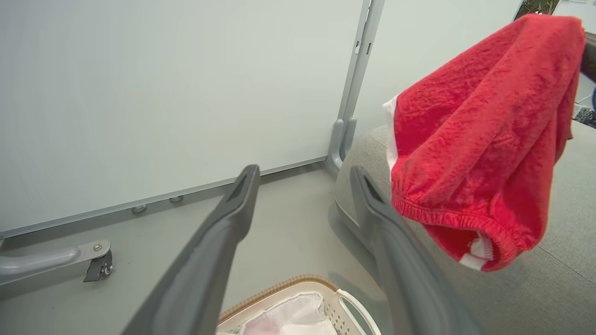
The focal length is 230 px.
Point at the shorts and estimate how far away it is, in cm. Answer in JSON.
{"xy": [479, 130], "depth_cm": 20.2}
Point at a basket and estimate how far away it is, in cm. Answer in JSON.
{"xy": [288, 286], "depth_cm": 40.6}
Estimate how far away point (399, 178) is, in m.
0.24
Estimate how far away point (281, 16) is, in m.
0.55
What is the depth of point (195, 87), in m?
0.53
